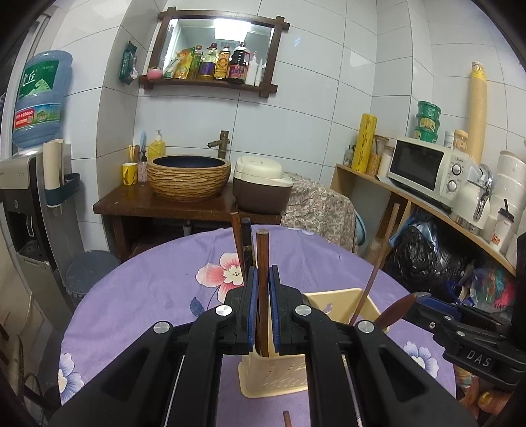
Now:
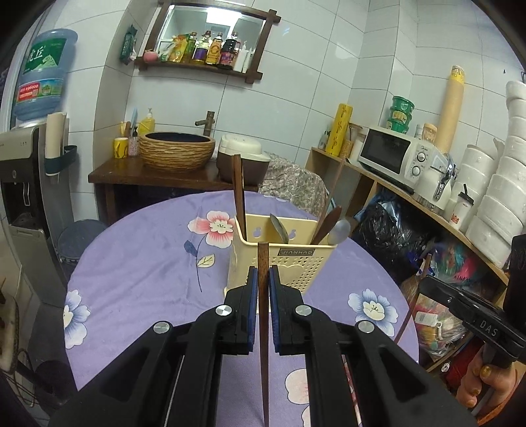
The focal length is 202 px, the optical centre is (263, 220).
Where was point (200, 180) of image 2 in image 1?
[214, 211]
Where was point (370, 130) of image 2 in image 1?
[399, 142]
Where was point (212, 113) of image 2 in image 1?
[226, 133]
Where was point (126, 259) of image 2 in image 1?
[122, 322]
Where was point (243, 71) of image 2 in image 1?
[256, 85]
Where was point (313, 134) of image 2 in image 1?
[337, 149]
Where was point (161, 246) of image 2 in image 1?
[163, 306]
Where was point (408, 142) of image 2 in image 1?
[441, 153]
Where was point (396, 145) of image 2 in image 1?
[429, 157]
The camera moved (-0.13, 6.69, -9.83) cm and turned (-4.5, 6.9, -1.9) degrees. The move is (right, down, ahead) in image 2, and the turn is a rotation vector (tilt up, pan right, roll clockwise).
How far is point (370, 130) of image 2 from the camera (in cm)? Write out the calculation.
Match in image 1: (399, 142)
Lens distortion: too large to triangulate
Estimated depth: about 97.6 cm
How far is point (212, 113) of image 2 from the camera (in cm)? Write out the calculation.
Match in image 1: (226, 133)
Lens distortion: too large to triangulate
Estimated depth: about 99.0 cm
